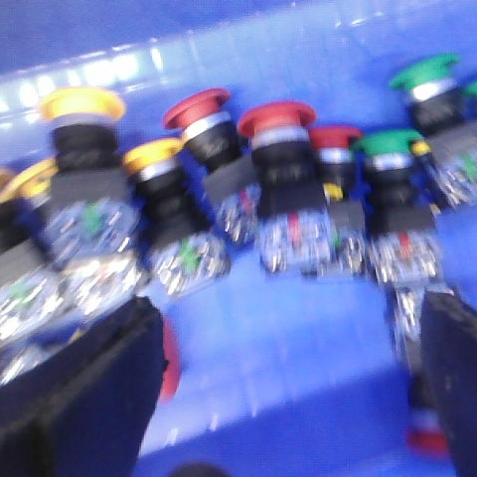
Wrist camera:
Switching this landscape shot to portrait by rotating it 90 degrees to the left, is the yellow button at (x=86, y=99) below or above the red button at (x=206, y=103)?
Below.
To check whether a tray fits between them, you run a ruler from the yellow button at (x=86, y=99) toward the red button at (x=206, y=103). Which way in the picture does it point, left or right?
Right.
